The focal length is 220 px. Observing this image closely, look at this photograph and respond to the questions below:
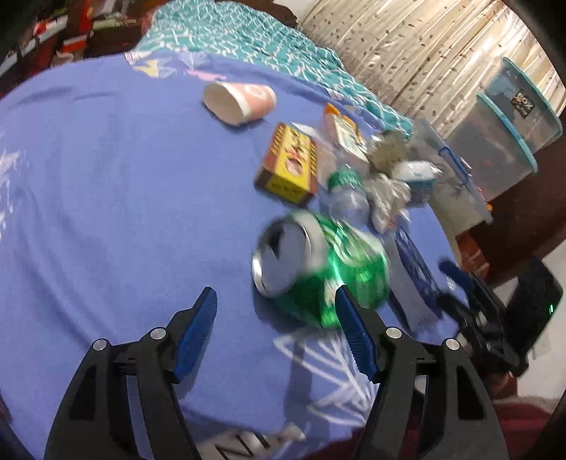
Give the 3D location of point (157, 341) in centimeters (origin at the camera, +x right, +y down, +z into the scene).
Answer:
(-4.5, 3.8, 6.5)

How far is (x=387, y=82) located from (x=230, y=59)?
1390mm

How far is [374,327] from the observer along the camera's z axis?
7.8 cm

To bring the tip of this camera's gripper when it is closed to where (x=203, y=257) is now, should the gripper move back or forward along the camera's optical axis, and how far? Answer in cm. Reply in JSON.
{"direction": "forward", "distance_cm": 2.1}

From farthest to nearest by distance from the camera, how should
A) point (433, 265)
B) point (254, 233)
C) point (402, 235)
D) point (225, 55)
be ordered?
1. point (225, 55)
2. point (433, 265)
3. point (402, 235)
4. point (254, 233)

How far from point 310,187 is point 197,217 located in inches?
4.45

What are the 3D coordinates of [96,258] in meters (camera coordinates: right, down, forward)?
(-0.125, 0.014, 0.110)

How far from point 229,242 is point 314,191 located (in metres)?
0.100

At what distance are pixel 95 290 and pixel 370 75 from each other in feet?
6.344

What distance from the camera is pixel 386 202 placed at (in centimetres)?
25.9

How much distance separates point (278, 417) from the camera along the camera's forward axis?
0.380 feet

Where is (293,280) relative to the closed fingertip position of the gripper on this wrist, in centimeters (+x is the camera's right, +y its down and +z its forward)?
(1.0, -0.9, 0.1)

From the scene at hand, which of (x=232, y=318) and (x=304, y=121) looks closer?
(x=232, y=318)

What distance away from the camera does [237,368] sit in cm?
12.4

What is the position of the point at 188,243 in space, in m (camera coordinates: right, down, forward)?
(-0.066, 0.004, 0.152)

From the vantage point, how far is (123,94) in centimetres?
19.0

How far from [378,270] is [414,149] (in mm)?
792

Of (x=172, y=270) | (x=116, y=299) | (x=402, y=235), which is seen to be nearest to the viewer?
(x=116, y=299)

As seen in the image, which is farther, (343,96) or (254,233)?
(343,96)

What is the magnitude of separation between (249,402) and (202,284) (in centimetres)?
9.0

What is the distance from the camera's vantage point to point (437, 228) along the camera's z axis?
1.513ft

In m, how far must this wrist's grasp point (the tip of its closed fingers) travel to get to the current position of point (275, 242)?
0.038

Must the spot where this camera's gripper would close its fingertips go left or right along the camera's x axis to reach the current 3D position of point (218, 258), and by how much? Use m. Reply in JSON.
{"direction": "left", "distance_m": 0.044}

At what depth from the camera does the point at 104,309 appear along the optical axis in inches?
3.92

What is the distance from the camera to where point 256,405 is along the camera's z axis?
0.115 meters

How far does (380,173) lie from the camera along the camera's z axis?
26.9 centimetres
